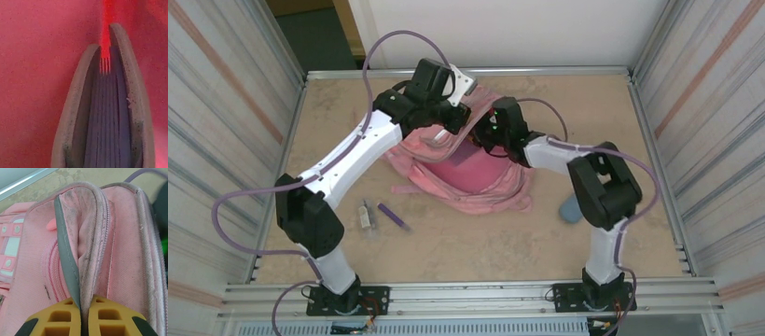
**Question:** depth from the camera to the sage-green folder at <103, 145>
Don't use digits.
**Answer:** Six centimetres

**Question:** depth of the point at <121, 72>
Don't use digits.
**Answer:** Eight centimetres

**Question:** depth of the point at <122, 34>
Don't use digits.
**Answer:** Eight centimetres

